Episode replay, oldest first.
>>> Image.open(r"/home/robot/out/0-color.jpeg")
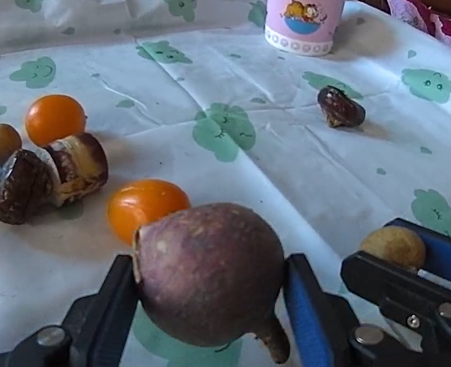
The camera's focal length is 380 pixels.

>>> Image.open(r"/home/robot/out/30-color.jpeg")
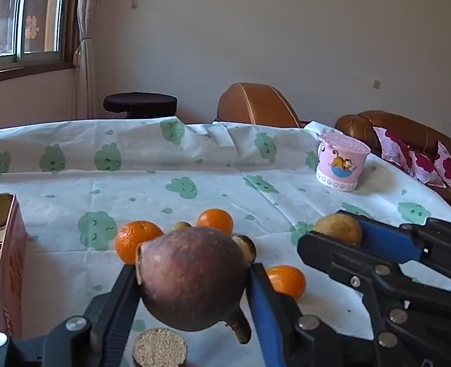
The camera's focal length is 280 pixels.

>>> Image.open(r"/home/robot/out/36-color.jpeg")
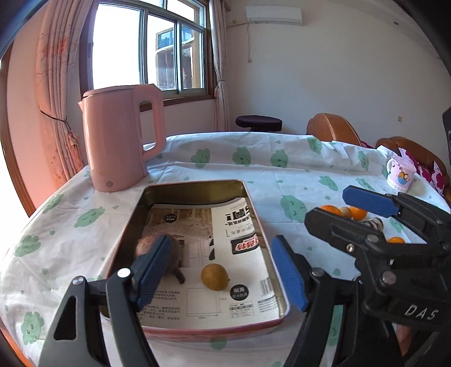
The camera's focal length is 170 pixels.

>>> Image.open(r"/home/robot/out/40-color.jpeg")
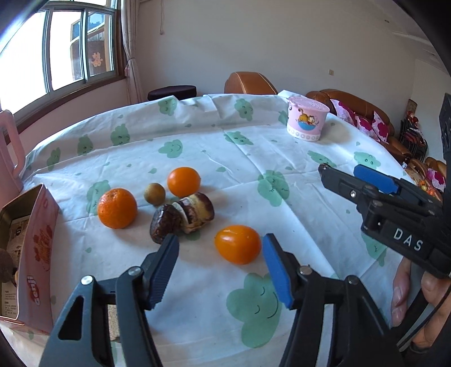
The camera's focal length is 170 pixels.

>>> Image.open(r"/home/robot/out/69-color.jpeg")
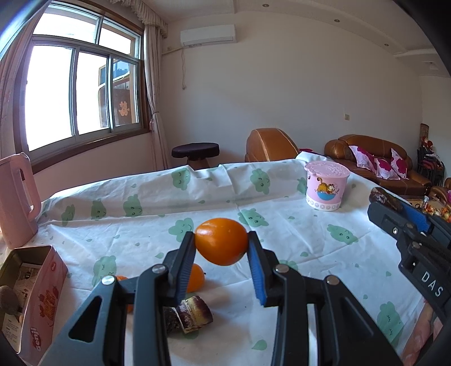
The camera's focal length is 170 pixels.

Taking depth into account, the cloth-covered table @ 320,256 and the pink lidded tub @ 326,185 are 6 inches apart.
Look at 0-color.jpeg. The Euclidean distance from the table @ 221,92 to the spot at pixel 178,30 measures 6 inches.
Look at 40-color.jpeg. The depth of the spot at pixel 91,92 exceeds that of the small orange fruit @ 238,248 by 38 inches.
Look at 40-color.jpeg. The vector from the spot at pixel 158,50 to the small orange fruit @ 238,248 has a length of 104 inches.
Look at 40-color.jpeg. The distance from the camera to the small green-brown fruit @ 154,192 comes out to 7 inches.
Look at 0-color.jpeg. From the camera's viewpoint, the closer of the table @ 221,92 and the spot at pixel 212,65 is the table @ 221,92.
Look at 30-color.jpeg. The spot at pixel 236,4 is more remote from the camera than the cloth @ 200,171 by 68 inches.
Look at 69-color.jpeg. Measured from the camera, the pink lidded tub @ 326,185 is 12 inches away.
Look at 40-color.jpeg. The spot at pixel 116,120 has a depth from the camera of 12 inches.
